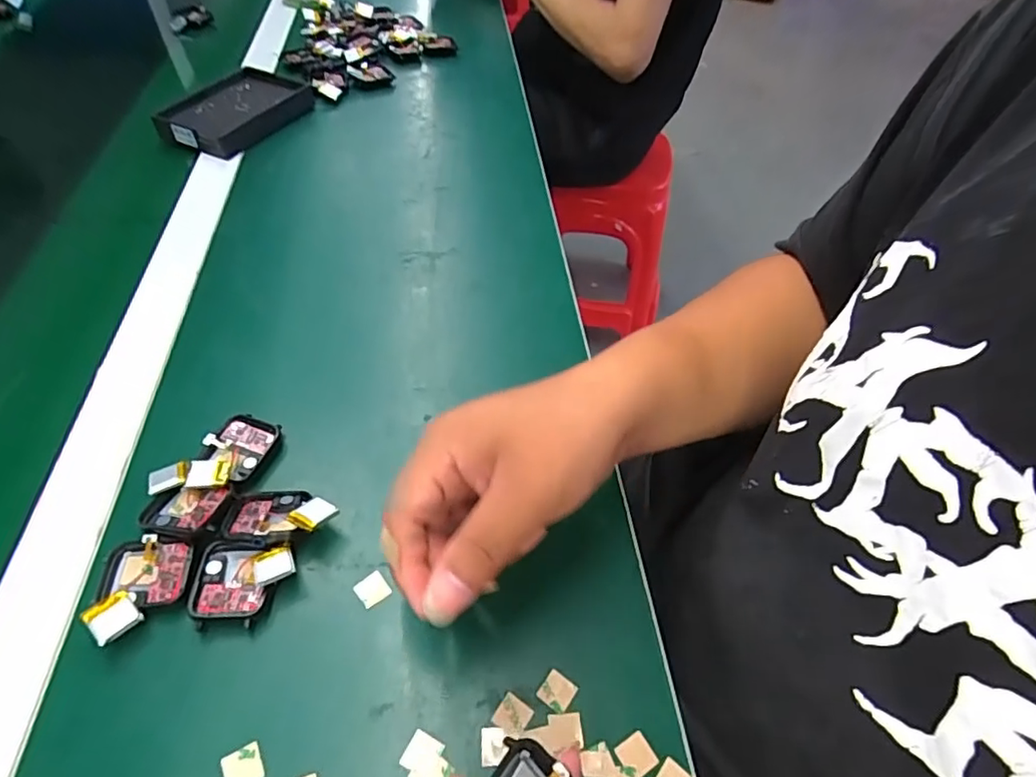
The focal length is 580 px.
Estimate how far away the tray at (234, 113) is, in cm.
61.1
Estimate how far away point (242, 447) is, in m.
0.346
